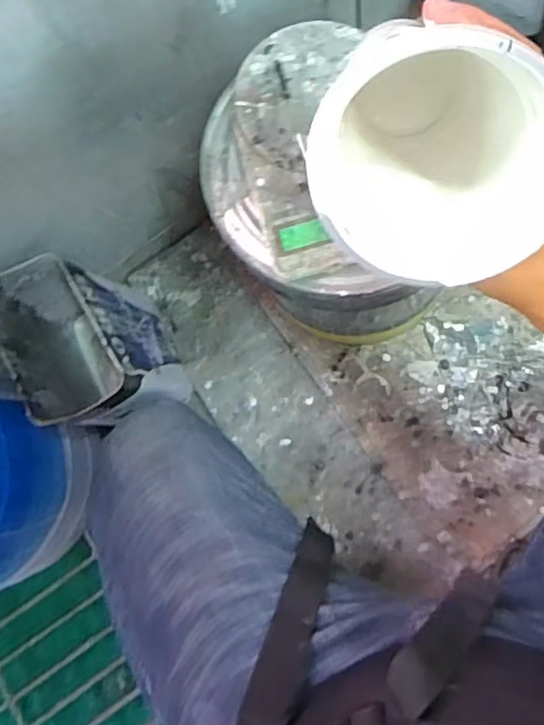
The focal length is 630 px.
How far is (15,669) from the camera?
92.9 centimetres

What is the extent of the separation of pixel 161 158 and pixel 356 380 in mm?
399

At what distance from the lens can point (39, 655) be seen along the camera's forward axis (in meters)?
0.94

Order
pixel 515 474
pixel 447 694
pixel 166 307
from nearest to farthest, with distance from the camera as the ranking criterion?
pixel 447 694 → pixel 515 474 → pixel 166 307

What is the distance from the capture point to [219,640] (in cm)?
56.1

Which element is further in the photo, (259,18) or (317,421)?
(317,421)

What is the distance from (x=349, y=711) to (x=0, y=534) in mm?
405

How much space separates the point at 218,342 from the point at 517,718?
2.093 ft

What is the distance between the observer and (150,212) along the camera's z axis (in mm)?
852

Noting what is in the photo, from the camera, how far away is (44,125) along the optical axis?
0.58 m

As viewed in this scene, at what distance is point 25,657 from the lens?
932 millimetres

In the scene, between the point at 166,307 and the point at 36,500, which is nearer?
the point at 36,500

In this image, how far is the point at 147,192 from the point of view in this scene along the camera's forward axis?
31.71 inches

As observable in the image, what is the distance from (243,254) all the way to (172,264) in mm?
423

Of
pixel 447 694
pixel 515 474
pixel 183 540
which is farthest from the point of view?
pixel 515 474

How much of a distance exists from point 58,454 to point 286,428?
0.29 m

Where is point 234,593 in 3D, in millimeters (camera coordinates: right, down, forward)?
(-27, 182, 566)

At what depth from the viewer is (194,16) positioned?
0.55m

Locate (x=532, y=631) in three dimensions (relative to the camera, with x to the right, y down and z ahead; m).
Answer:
(0.212, 0.211, 0.535)

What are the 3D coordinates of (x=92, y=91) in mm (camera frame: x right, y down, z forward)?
(-169, -256, 578)

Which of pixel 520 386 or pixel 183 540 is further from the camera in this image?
pixel 520 386

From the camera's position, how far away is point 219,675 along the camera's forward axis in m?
0.56

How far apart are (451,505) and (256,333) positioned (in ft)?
1.18
